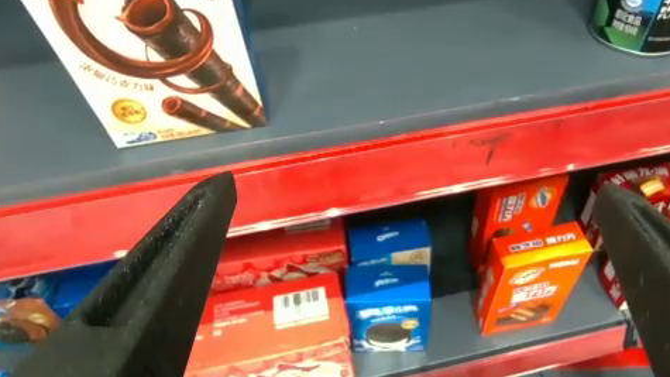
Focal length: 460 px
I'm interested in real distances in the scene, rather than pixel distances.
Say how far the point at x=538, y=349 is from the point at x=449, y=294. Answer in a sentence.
In the real scene, the point at x=538, y=349 and the point at x=449, y=294 are separated by 5.4 inches, point to point.
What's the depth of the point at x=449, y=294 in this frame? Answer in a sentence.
The point at x=449, y=294 appears at a camera distance of 24.8 inches.
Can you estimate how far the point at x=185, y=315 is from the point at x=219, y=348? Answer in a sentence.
The real-world distance between the point at x=219, y=348 and the point at x=185, y=315 is approximately 15.8 inches.
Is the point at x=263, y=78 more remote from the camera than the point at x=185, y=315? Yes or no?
Yes.
